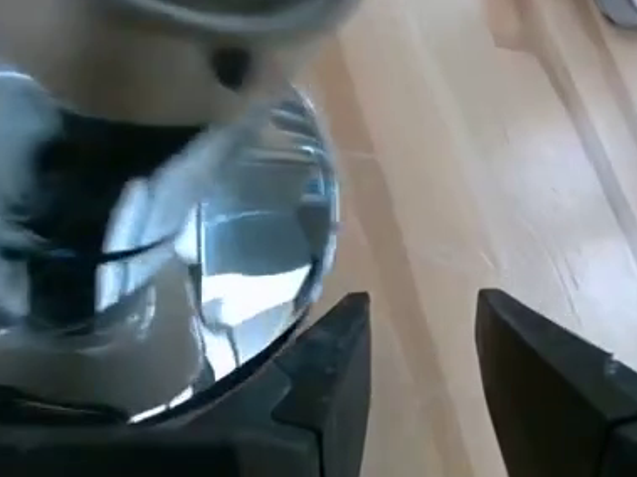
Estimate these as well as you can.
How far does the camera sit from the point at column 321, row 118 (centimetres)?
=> The depth is 15.6 cm.
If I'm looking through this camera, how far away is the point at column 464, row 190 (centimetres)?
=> 17.0 cm.
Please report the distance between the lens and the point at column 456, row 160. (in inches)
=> 6.8 in or so.
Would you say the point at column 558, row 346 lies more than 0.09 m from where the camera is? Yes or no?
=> No
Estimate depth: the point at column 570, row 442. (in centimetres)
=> The camera is 6.6 cm from the point at column 570, row 442.
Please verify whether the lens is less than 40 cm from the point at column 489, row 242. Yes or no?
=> Yes
